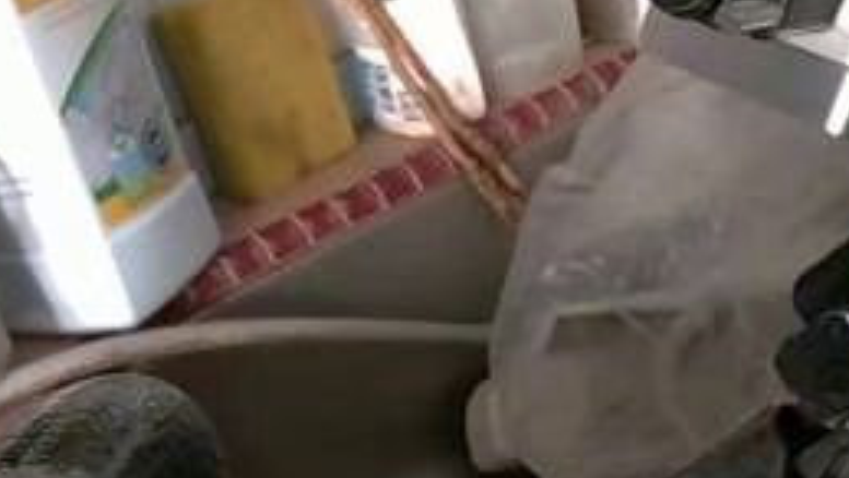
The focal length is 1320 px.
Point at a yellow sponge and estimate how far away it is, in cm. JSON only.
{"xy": [244, 44], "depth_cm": 57.5}
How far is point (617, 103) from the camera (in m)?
0.60
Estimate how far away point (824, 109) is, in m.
0.18
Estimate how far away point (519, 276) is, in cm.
57.1
